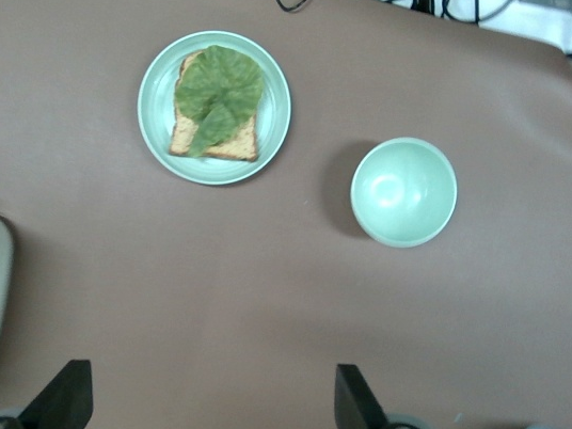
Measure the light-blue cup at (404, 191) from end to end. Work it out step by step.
Physical size ≈ 13.7 cm
Edge pixels: (365, 231), (442, 154)
Apparent size = √((442 - 365)² + (231 - 154)²) = 109 px
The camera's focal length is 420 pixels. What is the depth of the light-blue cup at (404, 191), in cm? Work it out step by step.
Distance = focal length · physical size / apparent size = 420 · 13.7 / 109 = 52.8 cm
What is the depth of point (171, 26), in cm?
55.8
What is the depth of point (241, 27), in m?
0.56
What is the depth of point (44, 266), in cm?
57.0
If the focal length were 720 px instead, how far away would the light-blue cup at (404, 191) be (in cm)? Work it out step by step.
Distance = focal length · physical size / apparent size = 720 · 13.7 / 109 = 90.5 cm
